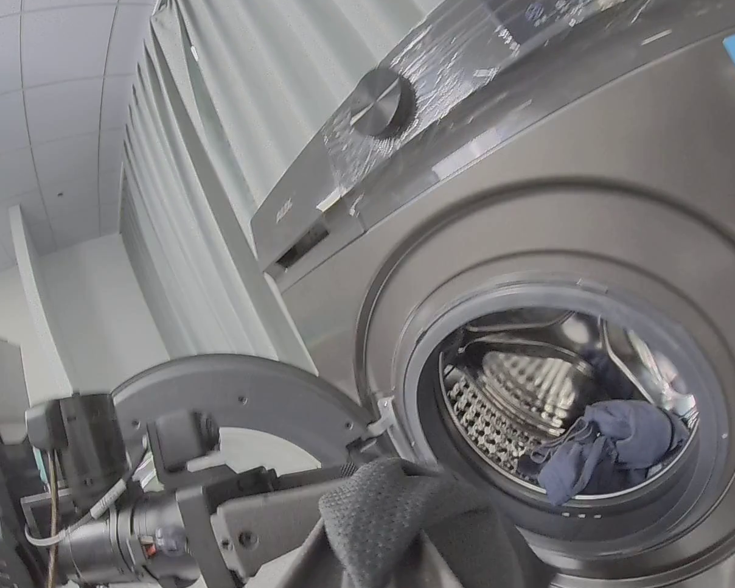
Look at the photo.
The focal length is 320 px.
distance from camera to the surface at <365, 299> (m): 0.34
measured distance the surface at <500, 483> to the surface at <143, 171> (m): 2.84
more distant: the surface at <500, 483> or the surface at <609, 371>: surface at <609, 371>
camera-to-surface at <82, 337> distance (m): 2.75
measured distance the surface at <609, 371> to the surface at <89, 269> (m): 4.58
